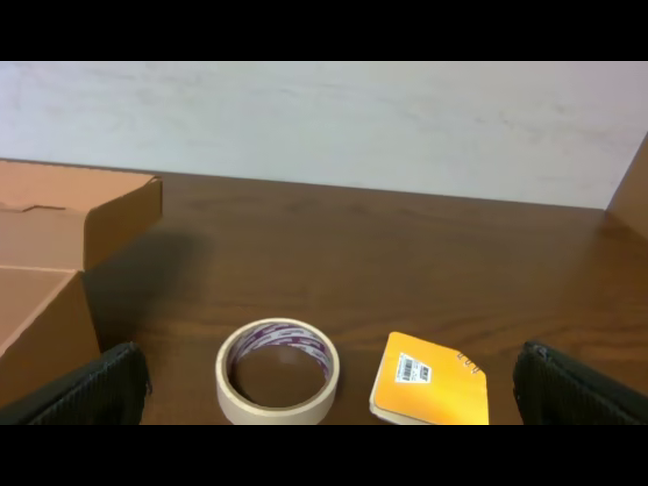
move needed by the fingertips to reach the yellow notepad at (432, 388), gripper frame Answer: Right by 7.6 cm / down by 14.8 cm / forward by 13.5 cm.
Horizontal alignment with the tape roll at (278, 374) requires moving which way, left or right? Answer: Left.
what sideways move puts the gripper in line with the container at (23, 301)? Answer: Left by 18.9 cm.
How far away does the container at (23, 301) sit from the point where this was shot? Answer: 23.1 cm.
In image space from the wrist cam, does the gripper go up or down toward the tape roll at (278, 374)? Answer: Down.
